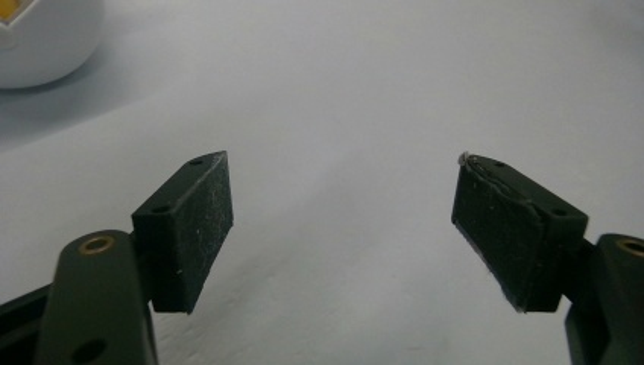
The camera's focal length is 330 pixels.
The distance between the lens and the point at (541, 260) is 73 millimeters.
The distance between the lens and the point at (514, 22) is 287 millimeters.
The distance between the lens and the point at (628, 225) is 200 millimeters.
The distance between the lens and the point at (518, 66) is 256 millimeters.
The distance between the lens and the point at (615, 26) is 319 millimeters.
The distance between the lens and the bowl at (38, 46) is 134 millimeters.
